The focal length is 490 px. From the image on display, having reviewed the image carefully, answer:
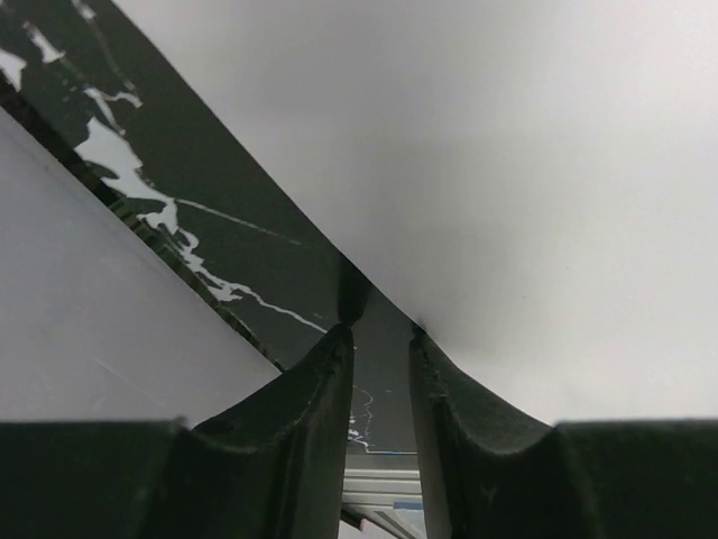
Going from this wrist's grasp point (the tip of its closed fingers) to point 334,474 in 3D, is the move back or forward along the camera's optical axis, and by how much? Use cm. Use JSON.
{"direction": "back", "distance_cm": 3.8}

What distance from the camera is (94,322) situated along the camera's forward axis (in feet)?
0.587

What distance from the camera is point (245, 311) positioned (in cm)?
15.2

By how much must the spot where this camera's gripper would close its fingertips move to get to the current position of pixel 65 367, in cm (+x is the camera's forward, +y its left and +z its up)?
(2.1, 10.6, -1.4)

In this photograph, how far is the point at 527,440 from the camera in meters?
0.062

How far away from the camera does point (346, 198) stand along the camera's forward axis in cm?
10.8

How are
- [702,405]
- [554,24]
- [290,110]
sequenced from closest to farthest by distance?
[554,24] < [290,110] < [702,405]

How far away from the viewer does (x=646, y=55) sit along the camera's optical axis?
72mm

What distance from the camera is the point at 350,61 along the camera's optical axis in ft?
0.271

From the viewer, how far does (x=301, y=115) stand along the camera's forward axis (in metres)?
0.093

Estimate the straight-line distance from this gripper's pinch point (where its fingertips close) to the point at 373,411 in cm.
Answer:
6.4

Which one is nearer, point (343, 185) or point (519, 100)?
point (519, 100)

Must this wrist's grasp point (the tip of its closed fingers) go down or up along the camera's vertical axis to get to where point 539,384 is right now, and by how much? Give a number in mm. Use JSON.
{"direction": "down", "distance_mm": 19}

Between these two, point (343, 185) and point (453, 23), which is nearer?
point (453, 23)

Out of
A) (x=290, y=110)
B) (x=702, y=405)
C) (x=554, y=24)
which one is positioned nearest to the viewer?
(x=554, y=24)

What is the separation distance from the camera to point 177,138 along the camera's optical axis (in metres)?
0.102

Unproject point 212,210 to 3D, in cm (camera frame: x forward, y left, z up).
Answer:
(11.8, 3.5, 1.4)

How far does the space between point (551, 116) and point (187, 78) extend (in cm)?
6.6

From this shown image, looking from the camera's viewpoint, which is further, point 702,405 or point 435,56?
point 702,405

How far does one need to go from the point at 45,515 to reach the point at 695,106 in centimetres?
9.8

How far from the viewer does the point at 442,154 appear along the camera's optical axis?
94 mm

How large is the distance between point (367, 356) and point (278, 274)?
46 mm

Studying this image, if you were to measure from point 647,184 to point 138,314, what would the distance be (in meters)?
0.178

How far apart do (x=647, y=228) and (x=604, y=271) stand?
0.015m

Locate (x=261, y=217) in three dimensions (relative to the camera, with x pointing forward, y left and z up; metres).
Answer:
(0.117, 0.023, 0.012)

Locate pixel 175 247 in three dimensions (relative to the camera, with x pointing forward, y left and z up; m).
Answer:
(0.132, 0.048, 0.006)
